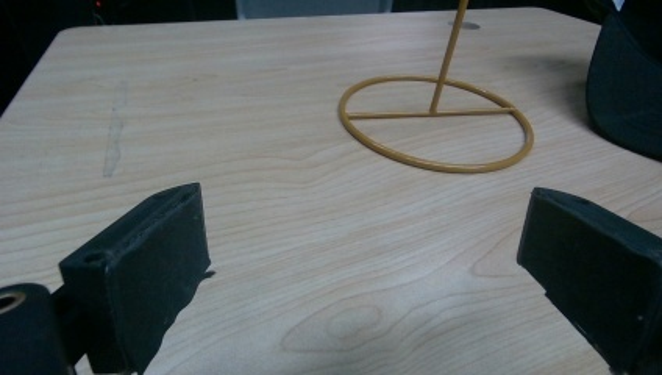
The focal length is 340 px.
- The spot at (145, 53) farther than the spot at (642, 121) by?
[a] 11.4 cm
[b] 22.6 cm
- [a]
- The spot at (416, 102) farther than the spot at (350, 330) by?
[a] 16.9 cm
[b] 27.1 cm
- [a]
- The spot at (537, 296) farther than the spot at (536, 249) by?
[a] 4.5 cm
[b] 7.2 cm
[c] 11.4 cm
- [b]
- How much distance separates the camera from the spot at (239, 267)?
[a] 16.5 cm
[b] 24.5 cm
- [a]
- Say how far the spot at (537, 296) is from the spot at (350, 330).
[a] 5.4 cm
[b] 1.8 cm
[c] 9.2 cm
[d] 3.1 cm
- [c]
